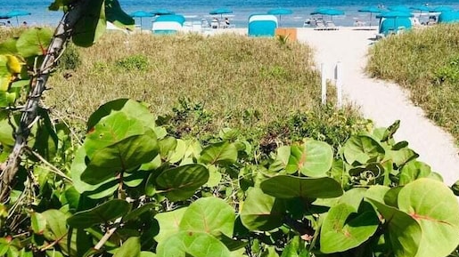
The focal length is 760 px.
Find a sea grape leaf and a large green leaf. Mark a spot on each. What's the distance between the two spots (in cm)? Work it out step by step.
Sea grape leaf: pixel (301, 187), depth ~ 168.5 cm
Large green leaf: pixel (432, 217), depth ~ 167.6 cm
Offset across the image ~ 29.6 cm
Depth offset = 168.5 - 167.6 = 0.9 cm
Distance = sqrt(offset across the image**2 + depth offset**2) = sqrt(29.6**2 + 0.9**2) = 29.6 cm
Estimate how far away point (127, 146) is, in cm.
168.6
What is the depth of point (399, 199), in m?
1.679
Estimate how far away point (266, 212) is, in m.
1.710
